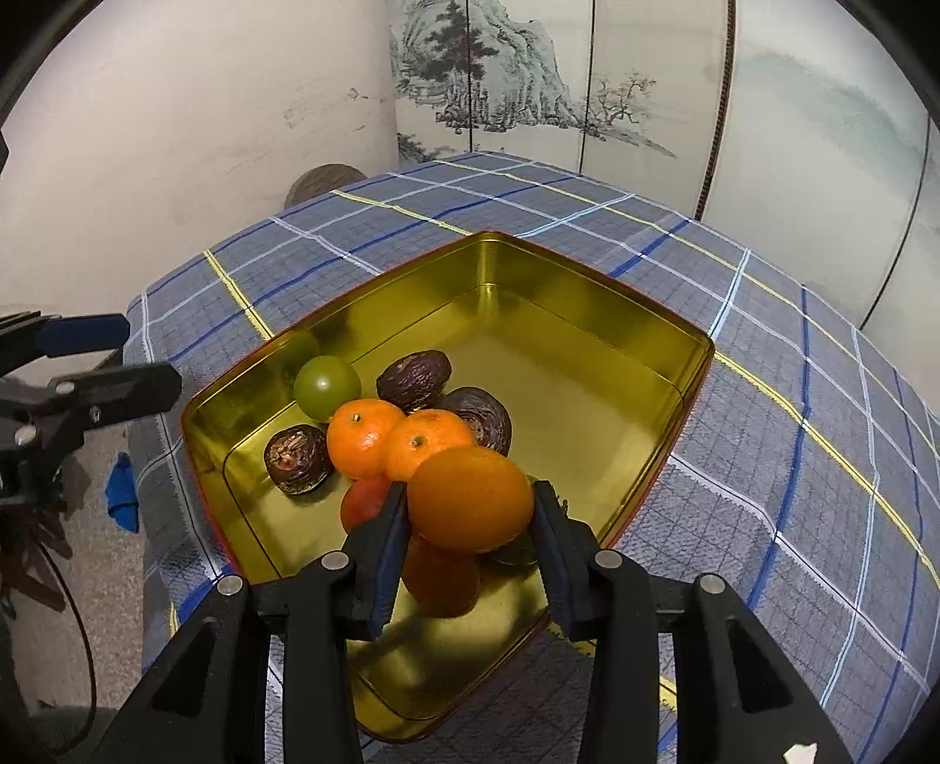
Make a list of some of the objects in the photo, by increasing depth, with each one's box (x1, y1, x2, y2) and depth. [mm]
1. red round fruit: [340, 475, 391, 534], 133 mm
2. dark brown dried fruit: [264, 424, 334, 495], 154 mm
3. dark brown dried fruit: [436, 387, 512, 456], 155 mm
4. green round fruit: [294, 356, 361, 423], 171 mm
5. dark brown dried fruit: [376, 350, 452, 414], 174 mm
6. gold metal tray: [183, 232, 714, 742], 211 mm
7. brown round wooden stool: [284, 163, 366, 209], 1295 mm

